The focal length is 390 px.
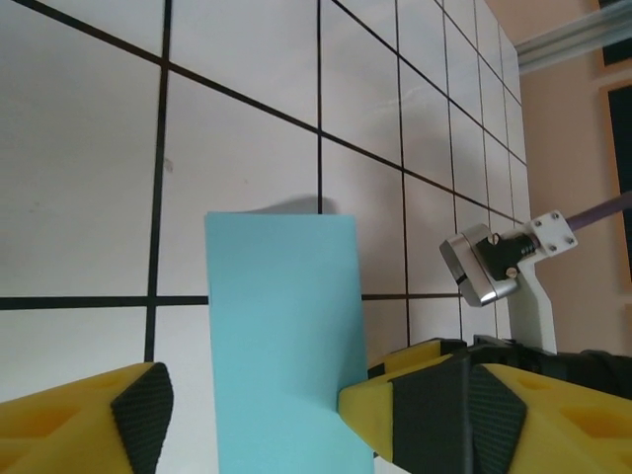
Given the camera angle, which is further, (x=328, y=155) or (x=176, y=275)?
(x=328, y=155)

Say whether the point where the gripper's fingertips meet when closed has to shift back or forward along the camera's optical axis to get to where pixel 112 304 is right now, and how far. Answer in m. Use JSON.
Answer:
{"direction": "forward", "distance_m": 0.047}

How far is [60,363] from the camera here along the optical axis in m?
0.127

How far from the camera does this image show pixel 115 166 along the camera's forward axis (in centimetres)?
14.6

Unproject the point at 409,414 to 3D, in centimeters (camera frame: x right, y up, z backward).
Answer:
(4.3, -8.0, -17.8)

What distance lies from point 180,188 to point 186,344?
0.065 meters

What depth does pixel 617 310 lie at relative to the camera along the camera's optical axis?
577 mm

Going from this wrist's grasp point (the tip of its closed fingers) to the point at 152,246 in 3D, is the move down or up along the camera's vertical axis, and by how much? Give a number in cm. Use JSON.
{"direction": "up", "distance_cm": 3.1}

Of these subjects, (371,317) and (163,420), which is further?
(371,317)

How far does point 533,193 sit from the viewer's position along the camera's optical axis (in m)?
0.659

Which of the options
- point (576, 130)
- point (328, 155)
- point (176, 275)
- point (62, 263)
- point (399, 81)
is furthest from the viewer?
point (576, 130)

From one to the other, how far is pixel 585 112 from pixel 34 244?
0.771m

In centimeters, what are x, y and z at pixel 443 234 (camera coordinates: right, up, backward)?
(11.9, 0.4, -35.9)

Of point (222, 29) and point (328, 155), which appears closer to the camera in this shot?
point (222, 29)

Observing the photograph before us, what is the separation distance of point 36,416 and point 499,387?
89 mm

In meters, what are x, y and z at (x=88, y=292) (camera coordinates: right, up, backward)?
(-0.079, -0.019, -0.135)

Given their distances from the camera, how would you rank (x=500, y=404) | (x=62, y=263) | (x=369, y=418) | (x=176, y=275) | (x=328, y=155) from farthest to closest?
(x=328, y=155) → (x=369, y=418) → (x=176, y=275) → (x=62, y=263) → (x=500, y=404)

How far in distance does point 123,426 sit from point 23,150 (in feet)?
0.331

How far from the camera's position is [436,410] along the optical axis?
17.4 centimetres

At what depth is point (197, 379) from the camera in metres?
0.163

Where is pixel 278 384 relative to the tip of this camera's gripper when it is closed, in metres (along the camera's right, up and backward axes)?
(-0.019, -0.037, -0.098)

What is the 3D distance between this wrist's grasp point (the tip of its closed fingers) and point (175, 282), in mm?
90

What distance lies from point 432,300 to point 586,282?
1.395ft

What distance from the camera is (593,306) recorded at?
594 millimetres

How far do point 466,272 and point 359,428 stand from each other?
0.319ft

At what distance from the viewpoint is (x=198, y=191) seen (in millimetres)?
172

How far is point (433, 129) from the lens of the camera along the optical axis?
363mm
